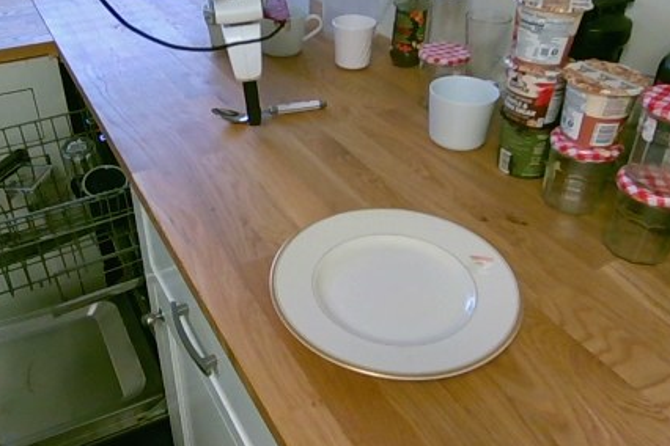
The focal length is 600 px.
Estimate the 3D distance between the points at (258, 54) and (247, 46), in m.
0.018
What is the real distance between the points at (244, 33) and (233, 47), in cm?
2.4
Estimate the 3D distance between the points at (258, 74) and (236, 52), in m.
0.043
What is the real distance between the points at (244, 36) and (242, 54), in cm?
2.3
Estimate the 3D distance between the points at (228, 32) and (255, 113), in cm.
15.0
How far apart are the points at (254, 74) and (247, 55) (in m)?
0.028
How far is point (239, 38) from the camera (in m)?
0.802
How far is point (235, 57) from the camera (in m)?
0.810
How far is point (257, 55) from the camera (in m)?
0.812
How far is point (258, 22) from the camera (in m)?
0.809
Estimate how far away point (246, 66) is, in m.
0.818
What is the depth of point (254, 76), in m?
0.827
